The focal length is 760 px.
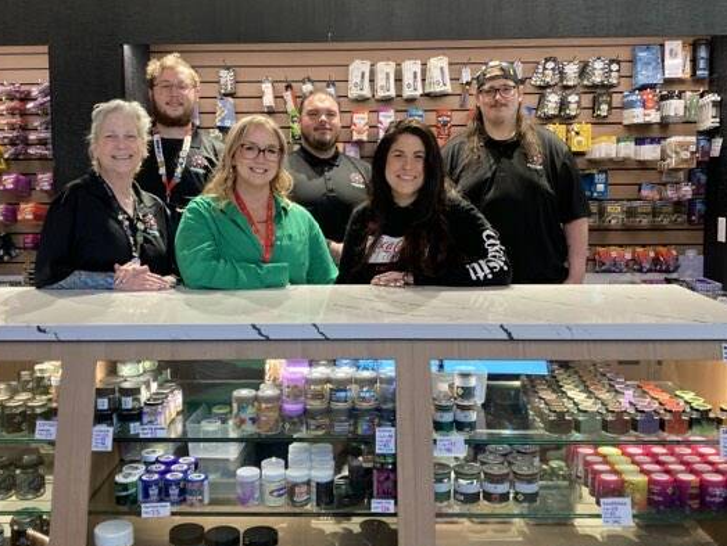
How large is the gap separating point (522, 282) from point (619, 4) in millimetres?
2074

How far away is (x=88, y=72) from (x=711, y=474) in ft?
13.0

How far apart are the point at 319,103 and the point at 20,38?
213cm

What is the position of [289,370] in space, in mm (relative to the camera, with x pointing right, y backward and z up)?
(-204, -2077, -267)

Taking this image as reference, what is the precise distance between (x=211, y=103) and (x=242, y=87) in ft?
0.78

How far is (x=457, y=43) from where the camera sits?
491 cm

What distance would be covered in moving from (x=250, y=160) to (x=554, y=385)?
119 cm

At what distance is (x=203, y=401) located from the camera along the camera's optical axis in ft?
7.01

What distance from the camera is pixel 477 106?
345cm

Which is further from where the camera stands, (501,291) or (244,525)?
(501,291)

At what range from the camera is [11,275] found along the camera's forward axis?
17.0 ft

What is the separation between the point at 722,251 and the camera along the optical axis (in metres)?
5.00

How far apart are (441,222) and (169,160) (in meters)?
1.43

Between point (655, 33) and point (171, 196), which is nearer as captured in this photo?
point (171, 196)

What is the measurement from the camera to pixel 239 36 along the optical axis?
4.49m

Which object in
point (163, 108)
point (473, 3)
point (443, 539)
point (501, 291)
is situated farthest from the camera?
point (473, 3)

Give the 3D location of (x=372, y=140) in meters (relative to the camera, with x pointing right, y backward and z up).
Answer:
(0.06, -4.99, 0.88)

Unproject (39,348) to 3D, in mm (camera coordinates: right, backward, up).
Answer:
(-848, -1952, -198)

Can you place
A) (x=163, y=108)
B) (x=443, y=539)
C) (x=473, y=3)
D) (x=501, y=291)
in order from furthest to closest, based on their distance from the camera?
(x=473, y=3) → (x=163, y=108) → (x=501, y=291) → (x=443, y=539)

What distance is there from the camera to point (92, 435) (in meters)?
1.94

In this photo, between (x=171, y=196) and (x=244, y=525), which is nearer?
(x=244, y=525)

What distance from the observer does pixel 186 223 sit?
2.53m

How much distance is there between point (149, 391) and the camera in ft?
6.75
